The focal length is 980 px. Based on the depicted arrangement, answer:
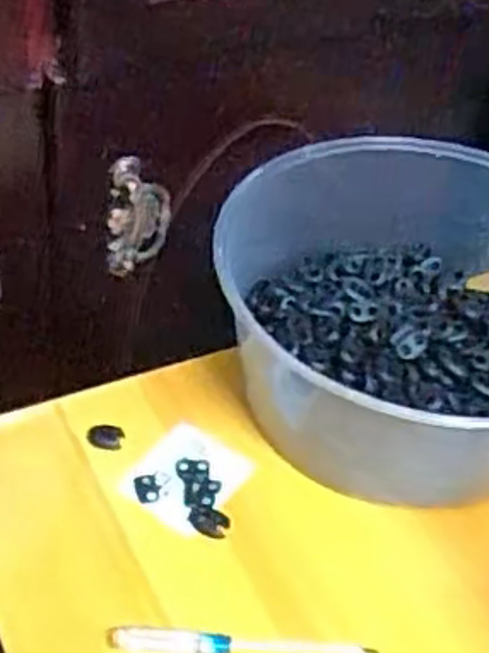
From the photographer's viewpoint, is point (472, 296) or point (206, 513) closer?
point (206, 513)

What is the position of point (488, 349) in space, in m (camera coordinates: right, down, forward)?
(0.140, 0.013, 0.572)

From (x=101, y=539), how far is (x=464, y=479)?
18.8 centimetres

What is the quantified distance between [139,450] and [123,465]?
1.3 cm

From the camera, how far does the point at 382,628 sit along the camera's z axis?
0.47m

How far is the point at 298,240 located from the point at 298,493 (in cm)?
16.5

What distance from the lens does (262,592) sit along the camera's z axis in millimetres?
478

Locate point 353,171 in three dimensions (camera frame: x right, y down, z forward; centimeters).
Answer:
(6.6, -9.5, 60.5)

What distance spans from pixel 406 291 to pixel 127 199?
0.598 ft

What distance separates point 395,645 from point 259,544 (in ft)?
0.27

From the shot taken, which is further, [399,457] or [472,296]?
[472,296]

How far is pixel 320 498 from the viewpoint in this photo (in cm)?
52.5

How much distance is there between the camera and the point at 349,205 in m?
0.61

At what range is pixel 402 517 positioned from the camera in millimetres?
524

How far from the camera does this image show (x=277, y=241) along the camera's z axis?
0.60 m

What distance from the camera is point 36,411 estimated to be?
0.54 m

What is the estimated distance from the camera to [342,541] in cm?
50.7

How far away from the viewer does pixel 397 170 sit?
1.995 feet

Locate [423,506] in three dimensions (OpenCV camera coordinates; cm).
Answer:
(9.4, 9.6, 52.6)

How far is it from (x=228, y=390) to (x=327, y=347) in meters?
0.06
